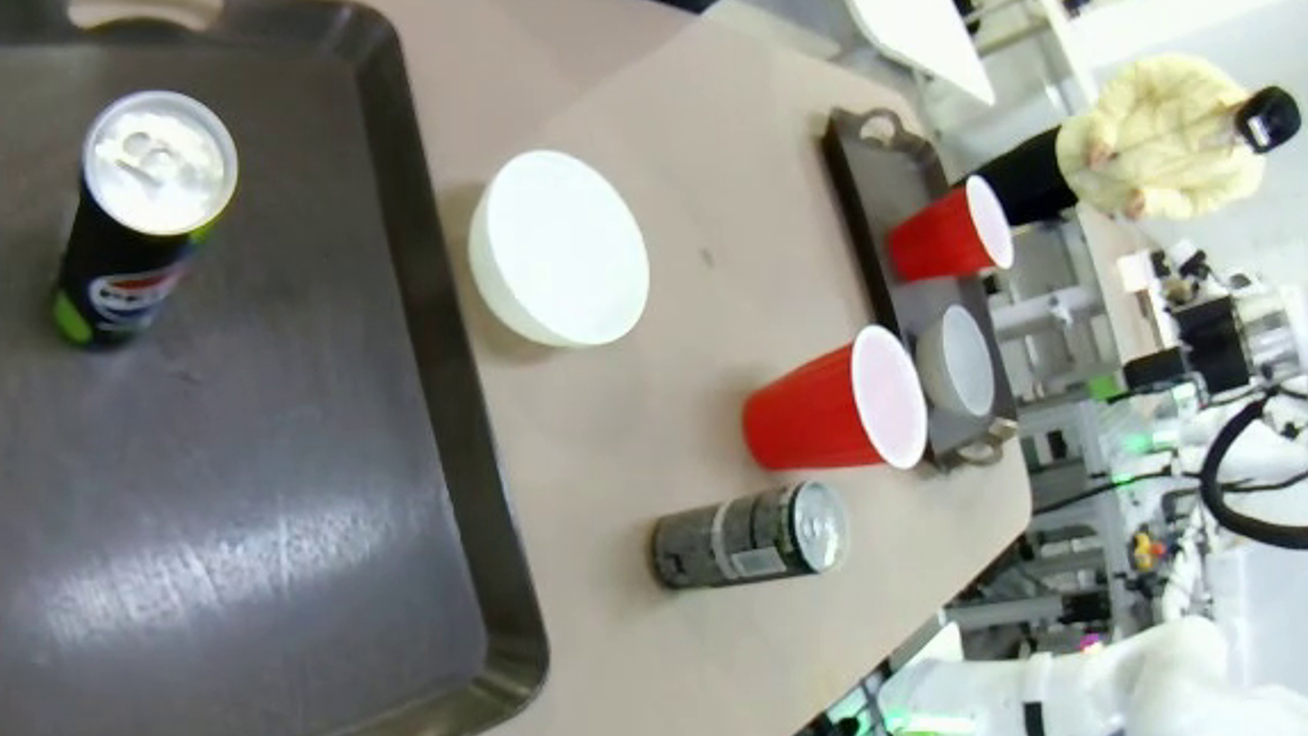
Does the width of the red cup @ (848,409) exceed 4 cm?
yes
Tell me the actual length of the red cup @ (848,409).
around 12.7 cm
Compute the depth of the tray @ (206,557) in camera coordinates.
around 31.6 cm
